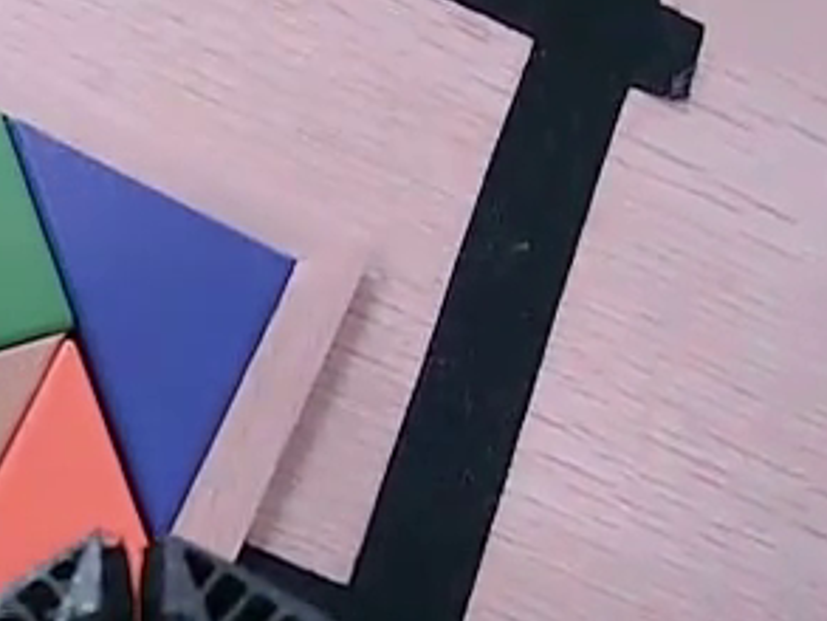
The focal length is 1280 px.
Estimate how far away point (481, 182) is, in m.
0.21
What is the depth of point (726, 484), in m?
0.21
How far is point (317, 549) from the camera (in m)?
0.19
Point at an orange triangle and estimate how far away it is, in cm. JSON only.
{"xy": [60, 492], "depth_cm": 17.9}
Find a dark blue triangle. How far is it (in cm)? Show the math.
Position in the image: (173, 294)
Edge pixels: (76, 332), (291, 261)
Span in pixels = sqrt((291 - 76)^2 + (332 - 261)^2) = 226 px
Real span: about 3.5 cm
Depth = focal length * real span / span in pixels = 1280 * 3.5 / 226 = 19.8 cm
